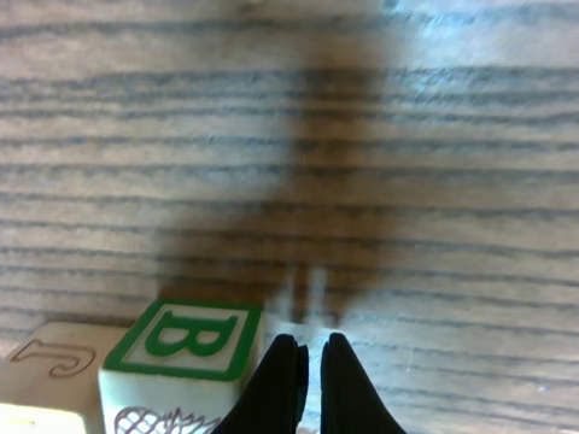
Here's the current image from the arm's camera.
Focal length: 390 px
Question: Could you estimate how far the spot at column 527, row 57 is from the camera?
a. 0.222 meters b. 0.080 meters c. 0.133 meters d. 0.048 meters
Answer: b.

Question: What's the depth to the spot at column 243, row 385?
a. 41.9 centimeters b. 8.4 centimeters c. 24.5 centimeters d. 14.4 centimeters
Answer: b.

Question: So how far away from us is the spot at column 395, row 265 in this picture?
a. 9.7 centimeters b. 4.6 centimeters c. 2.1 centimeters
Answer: a.

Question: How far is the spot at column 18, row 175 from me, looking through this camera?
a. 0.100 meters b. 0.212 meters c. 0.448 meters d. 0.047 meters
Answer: a.

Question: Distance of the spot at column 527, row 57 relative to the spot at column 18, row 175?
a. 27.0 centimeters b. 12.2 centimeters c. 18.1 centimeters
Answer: b.

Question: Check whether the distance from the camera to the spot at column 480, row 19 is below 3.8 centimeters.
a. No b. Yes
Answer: a.

